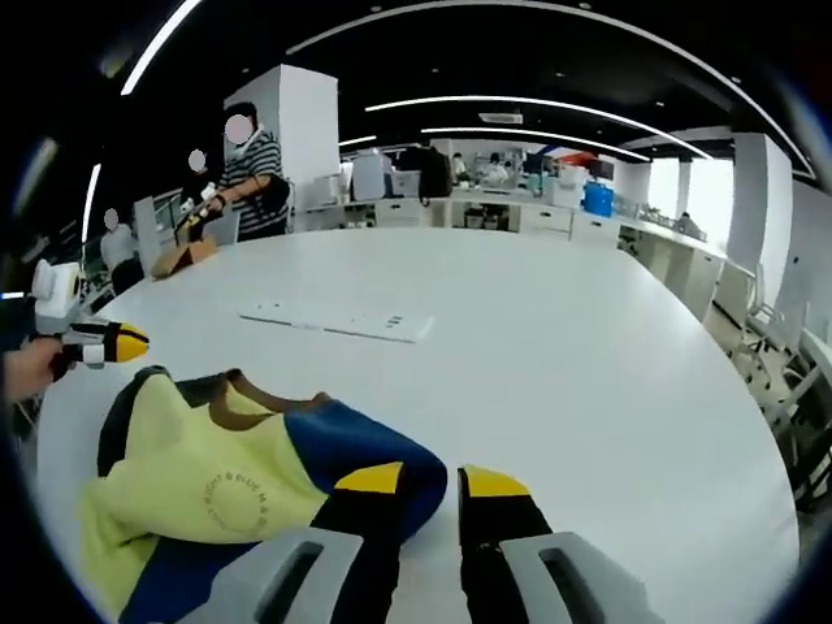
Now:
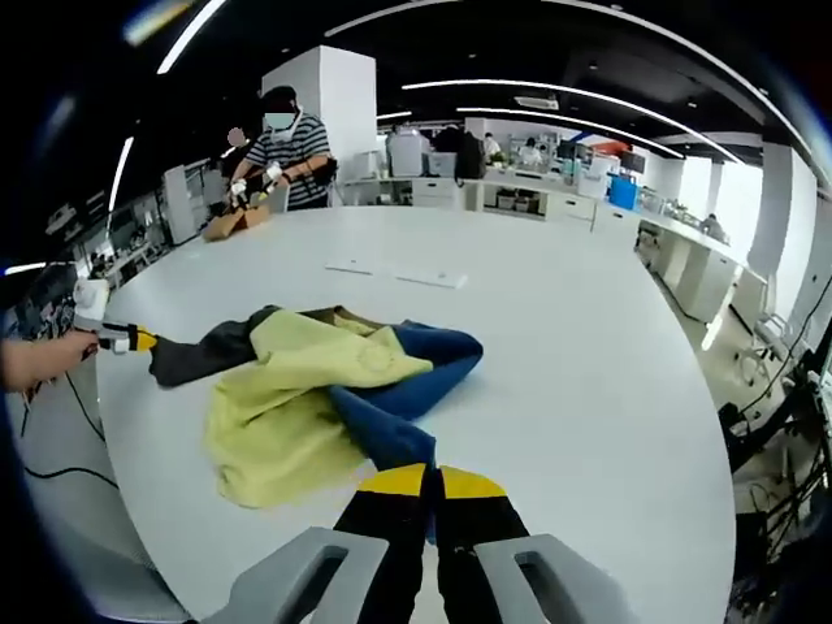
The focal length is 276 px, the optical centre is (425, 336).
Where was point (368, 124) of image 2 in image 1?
[330, 148]
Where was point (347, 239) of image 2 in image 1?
[282, 273]
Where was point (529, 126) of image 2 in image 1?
[494, 144]
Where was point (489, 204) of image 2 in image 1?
[457, 225]
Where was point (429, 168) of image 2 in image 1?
[392, 188]
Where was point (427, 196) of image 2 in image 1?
[391, 220]
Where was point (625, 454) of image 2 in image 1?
out of view
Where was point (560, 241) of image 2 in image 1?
[553, 255]
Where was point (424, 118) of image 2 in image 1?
[388, 143]
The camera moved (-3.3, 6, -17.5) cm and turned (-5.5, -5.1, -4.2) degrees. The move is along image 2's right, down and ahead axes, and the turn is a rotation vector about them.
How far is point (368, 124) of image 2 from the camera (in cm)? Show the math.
Match in image 1: (330, 148)
Lens distortion: too large to triangulate
Depth by eye ~ 257.9 cm
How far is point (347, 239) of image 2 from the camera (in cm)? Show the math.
Match in image 1: (282, 273)
Lens distortion: too large to triangulate
Depth by eye ~ 70.8 cm
